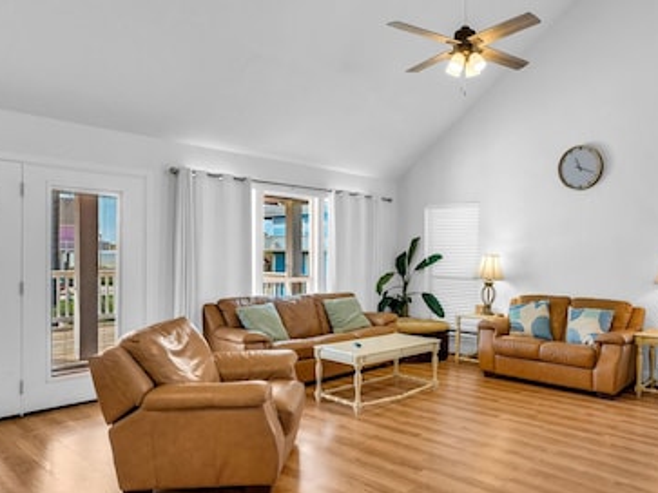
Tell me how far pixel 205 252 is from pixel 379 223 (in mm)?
2569

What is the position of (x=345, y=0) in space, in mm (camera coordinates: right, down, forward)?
(174, -2101, 4541)

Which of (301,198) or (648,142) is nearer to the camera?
(648,142)

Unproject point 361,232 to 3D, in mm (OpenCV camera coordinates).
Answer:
(491, -181, 7134)

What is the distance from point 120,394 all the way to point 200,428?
0.45 metres

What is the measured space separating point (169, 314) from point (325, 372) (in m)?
1.68

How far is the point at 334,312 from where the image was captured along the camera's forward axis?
6.19m

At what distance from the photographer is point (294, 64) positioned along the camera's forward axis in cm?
507

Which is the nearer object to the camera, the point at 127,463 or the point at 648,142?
the point at 127,463

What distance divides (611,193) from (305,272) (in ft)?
12.8

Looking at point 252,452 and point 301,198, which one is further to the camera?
point 301,198

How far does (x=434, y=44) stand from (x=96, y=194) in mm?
3523

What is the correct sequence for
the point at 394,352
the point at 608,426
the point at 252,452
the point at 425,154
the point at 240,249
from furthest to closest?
the point at 425,154 → the point at 240,249 → the point at 394,352 → the point at 608,426 → the point at 252,452

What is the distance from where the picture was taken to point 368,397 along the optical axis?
4.88m

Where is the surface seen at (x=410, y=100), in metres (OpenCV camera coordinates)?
(1.00, -1.73, 6.11)

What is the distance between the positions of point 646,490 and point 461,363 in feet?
12.1

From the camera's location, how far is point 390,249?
24.9ft

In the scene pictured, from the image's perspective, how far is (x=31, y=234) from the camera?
4.84 meters

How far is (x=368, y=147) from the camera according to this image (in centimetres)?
673

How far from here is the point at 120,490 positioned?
125 inches

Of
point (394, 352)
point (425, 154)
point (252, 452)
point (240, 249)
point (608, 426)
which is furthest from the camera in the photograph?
point (425, 154)

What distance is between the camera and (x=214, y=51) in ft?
15.4

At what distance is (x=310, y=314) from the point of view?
608 cm
